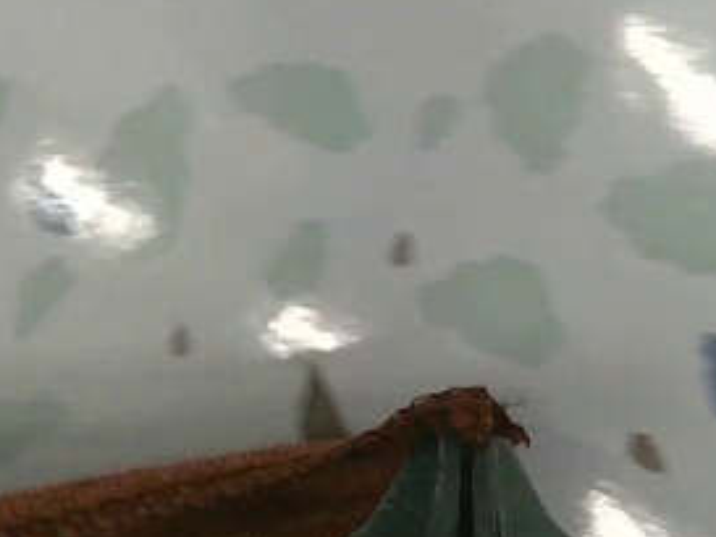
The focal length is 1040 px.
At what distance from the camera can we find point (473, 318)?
0.520 ft

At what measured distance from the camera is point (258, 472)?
16.5 centimetres

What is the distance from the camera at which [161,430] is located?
17.0 centimetres

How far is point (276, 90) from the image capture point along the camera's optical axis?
0.155m

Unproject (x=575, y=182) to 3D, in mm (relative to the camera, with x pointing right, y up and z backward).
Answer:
(32, 13, -152)

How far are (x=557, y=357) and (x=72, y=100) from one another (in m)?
0.082

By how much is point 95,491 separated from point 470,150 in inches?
3.19

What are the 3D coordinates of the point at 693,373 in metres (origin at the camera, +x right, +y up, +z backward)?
(0.052, -0.016, -0.155)

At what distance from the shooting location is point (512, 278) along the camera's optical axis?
156 mm

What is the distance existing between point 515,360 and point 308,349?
0.107ft

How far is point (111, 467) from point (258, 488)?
0.084ft

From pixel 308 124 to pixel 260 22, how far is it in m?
0.016

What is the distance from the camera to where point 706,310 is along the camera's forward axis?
0.153m

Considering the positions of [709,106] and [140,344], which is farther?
[140,344]

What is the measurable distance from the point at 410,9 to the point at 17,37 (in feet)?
0.190

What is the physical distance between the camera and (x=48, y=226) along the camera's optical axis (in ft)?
0.542

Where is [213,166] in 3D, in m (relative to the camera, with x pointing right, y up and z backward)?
(-0.021, 0.015, -0.159)

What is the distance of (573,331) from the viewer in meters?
0.157

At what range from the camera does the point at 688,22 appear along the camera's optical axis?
0.474 feet
